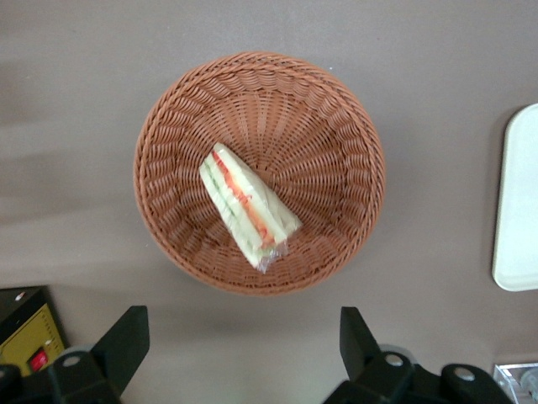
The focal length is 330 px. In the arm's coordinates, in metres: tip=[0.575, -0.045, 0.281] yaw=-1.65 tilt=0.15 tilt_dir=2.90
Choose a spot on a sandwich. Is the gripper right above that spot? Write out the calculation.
Sandwich: at (248, 205)
Going straight down, the gripper lands at: (262, 199)
Gap right in the image ≈ -0.016 m
Gap up in the image ≈ -0.006 m
Image right, in the arm's axes = (cos(yaw), sin(yaw)) = (cos(-1.65), sin(-1.65)) = (-0.079, -0.997)
Image up, in the arm's axes = (-sin(yaw), cos(yaw)) = (0.997, -0.079)
Move = gap right * image right + gap up * image up = -0.016 * (-0.079, -0.997) + (-0.006) * (0.997, -0.079) = (-0.005, 0.016) m
New position = tip + move = (0.575, -0.045) + (-0.005, 0.016) = (0.570, -0.029) m
Distance to move = sqrt((-0.005)^2 + 0.016^2) = 0.017 m
Lined up (within 0.02 m)? 0.017 < 0.02, so yes
